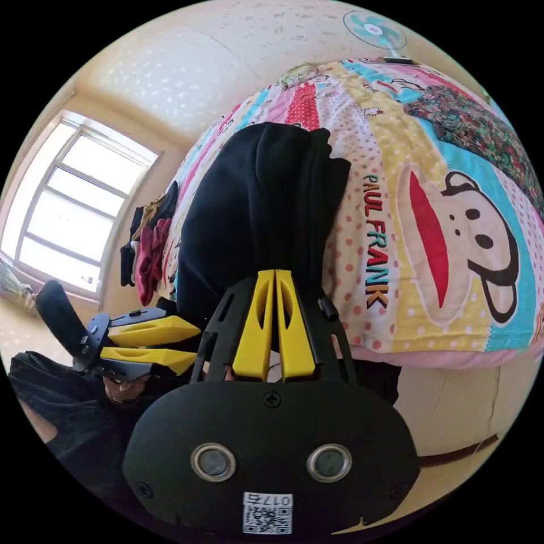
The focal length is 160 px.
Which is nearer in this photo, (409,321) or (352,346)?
(409,321)

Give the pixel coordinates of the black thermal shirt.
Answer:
[255, 215]

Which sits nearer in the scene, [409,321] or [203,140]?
[409,321]

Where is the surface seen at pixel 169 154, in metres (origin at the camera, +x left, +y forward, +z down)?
(1.294, 1.388, -1.544)

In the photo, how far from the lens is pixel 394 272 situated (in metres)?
0.13

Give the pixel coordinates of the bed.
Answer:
[453,272]

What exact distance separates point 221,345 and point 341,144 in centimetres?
34.4

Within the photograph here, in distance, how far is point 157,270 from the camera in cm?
50.0

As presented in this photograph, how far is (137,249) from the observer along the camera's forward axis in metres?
0.69

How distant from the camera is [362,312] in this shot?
0.14 metres

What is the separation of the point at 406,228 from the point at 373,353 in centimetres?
14.2

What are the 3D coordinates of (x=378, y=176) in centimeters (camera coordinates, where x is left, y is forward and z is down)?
(-14.7, 16.4, -14.0)

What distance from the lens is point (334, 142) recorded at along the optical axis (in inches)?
8.83

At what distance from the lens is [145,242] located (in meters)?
0.52

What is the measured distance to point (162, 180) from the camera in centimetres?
141.6

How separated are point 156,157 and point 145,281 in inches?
75.67

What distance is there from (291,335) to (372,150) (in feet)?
0.97

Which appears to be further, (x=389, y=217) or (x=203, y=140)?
(x=203, y=140)

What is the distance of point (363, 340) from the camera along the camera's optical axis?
0.451ft
